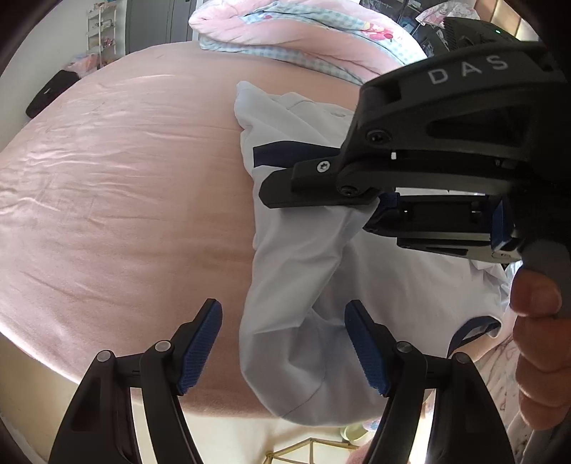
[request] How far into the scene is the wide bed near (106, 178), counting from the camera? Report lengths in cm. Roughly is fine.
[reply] 18
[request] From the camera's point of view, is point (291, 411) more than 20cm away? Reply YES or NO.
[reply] NO
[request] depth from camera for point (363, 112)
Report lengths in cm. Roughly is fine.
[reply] 4
